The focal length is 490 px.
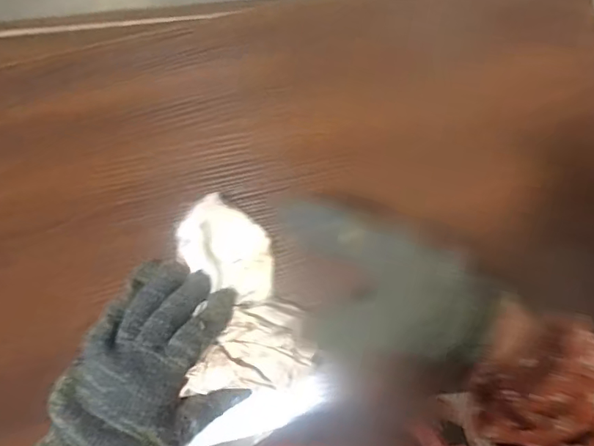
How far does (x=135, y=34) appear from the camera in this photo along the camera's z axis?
1.633 feet

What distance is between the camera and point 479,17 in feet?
1.367

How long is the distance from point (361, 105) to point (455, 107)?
8.5cm

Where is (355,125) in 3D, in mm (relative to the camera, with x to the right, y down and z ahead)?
(55, -88, 438)

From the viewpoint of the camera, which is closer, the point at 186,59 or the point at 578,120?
the point at 578,120

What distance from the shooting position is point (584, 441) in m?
0.270

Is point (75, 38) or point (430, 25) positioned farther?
point (75, 38)

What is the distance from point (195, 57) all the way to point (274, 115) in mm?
102

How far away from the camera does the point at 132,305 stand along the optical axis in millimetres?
399

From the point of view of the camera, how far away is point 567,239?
1.310 ft

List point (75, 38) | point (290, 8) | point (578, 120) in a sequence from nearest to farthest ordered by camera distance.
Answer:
point (578, 120) → point (290, 8) → point (75, 38)

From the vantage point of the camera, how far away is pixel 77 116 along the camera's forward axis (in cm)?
48.7

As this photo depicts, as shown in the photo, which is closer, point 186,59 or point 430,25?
point 430,25

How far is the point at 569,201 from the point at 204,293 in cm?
31.8

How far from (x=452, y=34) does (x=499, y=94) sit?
69 millimetres

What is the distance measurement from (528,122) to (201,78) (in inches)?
11.89

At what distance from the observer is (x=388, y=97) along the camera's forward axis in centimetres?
43.5

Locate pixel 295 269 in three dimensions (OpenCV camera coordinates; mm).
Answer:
(2, 37, 409)

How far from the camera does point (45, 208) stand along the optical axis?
1.588ft

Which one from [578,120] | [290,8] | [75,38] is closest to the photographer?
[578,120]

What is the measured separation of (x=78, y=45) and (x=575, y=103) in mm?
466

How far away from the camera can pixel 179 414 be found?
1.219ft

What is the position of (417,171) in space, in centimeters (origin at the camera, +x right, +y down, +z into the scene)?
(11.3, -4.8, 43.9)
